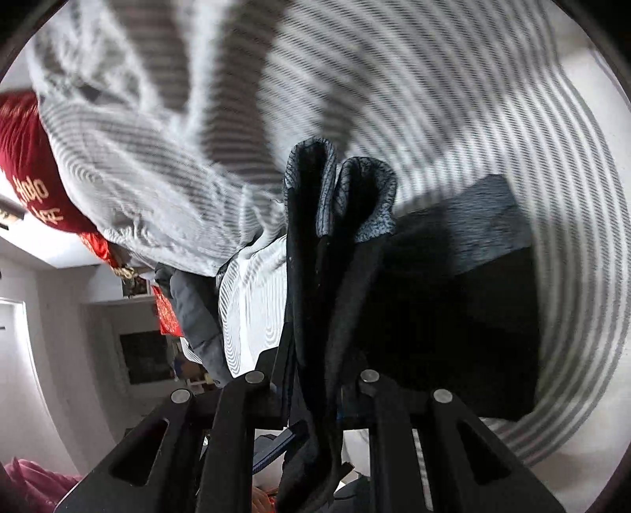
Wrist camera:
[request] Let me check the distance from the point at [490, 202] to the point at [245, 209]. Give it in inches. Reply in plain English.
[reply] The distance from the point at [490, 202] to the point at [245, 209] is 13.5 in.
[request] 10 in — is the point at [453, 284] closer than that to the camera? True or false?
[reply] true
[request] distance camera the point at [398, 402]
Give it in inches. Reply in plain English.
[reply] The point at [398, 402] has a depth from the camera of 2.4 in.
[request] Which is farther from the spot the photo was taken from, the point at [490, 202] or the point at [245, 209]? Reply in plain English.
[reply] Checking the point at [490, 202] against the point at [245, 209], the farther from the camera turns out to be the point at [245, 209].
[request] Which lies at the greater depth: the point at [276, 302] or the point at [366, 121]? Reply in plain English.
[reply] Seen from the camera, of the point at [276, 302] and the point at [366, 121] the further one is the point at [276, 302].
[request] Distance from the point at [453, 284] to the point at [276, 302]? Give it in inches. Reply in plain English.
[reply] distance from the point at [276, 302] to the point at [453, 284] is roughly 14.0 in
[request] Looking at this photo, what's the depth of the point at [160, 104]? Give it in inches. Reply in plain English.
[reply] The point at [160, 104] has a depth from the camera of 6.5 in.
[request] How distant is the point at [160, 104] from the point at [366, 121]? Give it in inches. Reply in plain English.
[reply] The distance from the point at [366, 121] to the point at [160, 104] is 8.1 in.
